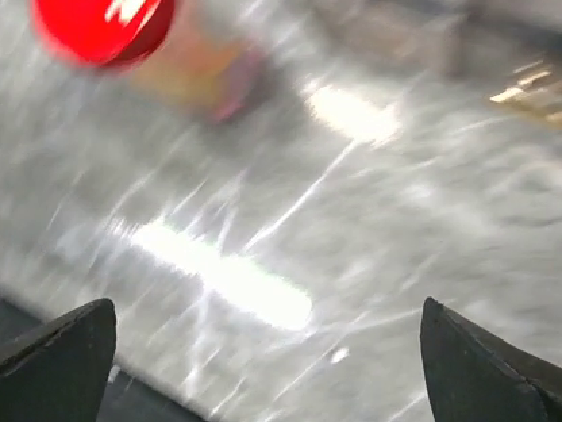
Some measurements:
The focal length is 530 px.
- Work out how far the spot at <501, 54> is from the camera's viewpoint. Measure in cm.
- 28.2 centimetres
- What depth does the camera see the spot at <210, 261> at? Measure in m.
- 0.326 metres
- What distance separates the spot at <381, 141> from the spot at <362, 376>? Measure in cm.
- 13.2 centimetres
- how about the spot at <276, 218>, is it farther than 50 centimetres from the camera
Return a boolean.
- False
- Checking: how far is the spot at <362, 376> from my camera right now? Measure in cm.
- 29.4 centimetres
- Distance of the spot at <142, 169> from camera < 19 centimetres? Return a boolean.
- False
